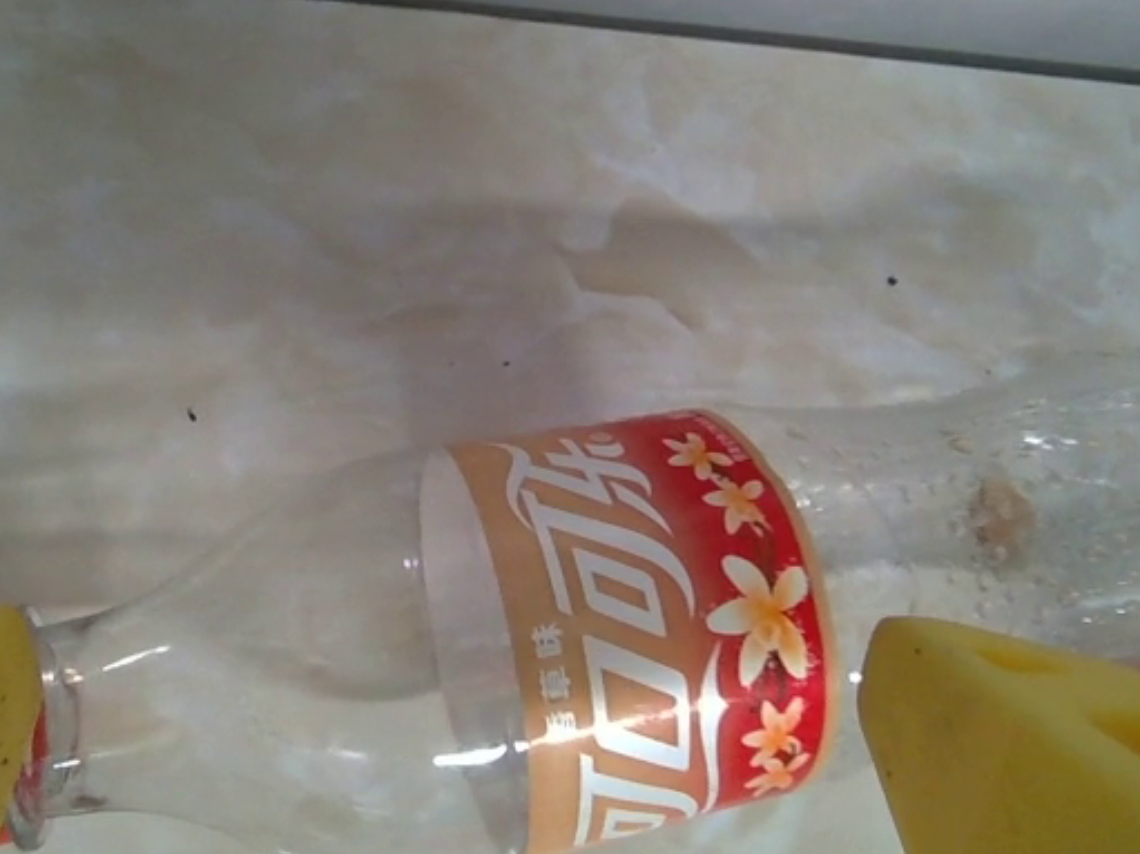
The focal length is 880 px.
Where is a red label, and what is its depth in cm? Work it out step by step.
Position in the image: (659, 578)
Endpoints: (618, 423), (693, 816)
Apparent size = √((693 − 618)² + (816 − 423)²) = 400 px
Physical size ≈ 5.6 cm
Distance from the camera = focal length × physical size ÷ apparent size = 880 × 5.6 ÷ 400 = 12.3 cm
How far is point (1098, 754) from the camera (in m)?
0.064
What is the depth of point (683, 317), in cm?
19.3
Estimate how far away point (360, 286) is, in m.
0.180
